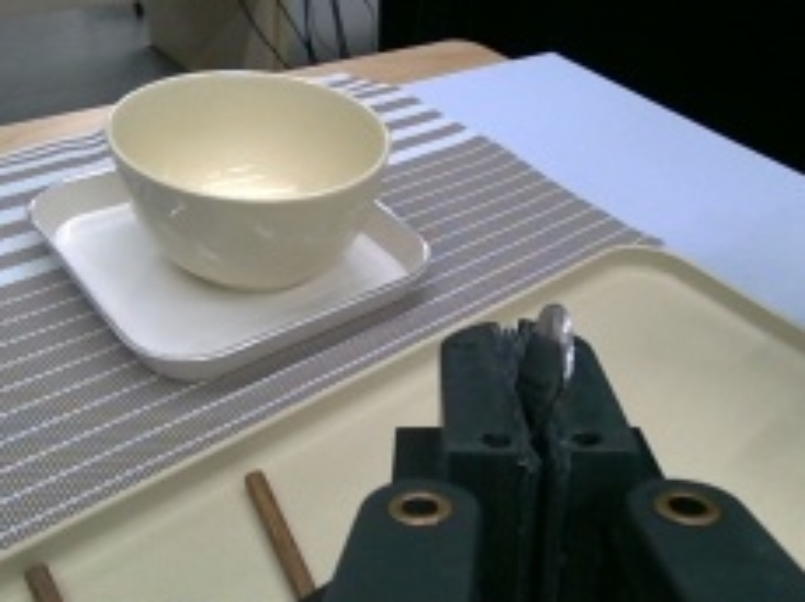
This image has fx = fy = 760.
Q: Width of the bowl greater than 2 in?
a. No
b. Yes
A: b. Yes
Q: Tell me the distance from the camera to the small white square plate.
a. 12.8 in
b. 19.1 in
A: a. 12.8 in
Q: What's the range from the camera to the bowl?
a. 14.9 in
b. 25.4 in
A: a. 14.9 in
